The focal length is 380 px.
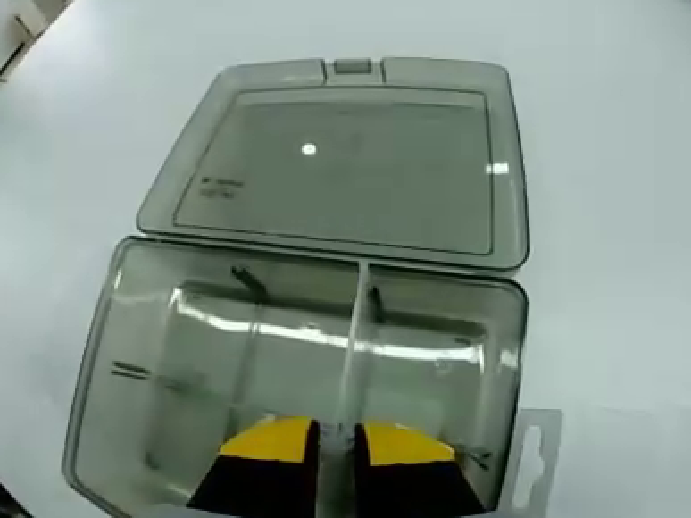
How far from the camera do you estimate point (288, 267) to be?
0.139 metres

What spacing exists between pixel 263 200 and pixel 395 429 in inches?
4.22

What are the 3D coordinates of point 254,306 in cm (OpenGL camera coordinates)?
(-4.2, -2.2, -16.9)

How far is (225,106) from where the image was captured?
19.1cm

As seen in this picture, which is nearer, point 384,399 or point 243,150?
point 384,399

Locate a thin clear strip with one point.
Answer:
[356,334]

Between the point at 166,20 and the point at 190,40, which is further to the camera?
the point at 166,20

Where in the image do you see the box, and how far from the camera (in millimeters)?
(113, 388), 138 millimeters

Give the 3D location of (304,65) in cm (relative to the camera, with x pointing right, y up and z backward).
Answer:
(-2.2, 10.6, -18.6)

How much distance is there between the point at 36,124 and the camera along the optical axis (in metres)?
0.304

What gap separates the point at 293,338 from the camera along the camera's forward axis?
160mm

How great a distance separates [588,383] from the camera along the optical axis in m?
0.129

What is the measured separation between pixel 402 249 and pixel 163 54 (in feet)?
0.988

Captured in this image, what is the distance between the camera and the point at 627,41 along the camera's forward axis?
0.196m

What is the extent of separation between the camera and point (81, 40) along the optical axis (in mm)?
374

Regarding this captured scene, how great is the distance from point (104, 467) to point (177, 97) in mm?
249

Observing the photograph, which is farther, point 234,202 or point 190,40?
point 190,40

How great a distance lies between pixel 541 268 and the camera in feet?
0.499

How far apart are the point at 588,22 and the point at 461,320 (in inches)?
10.42
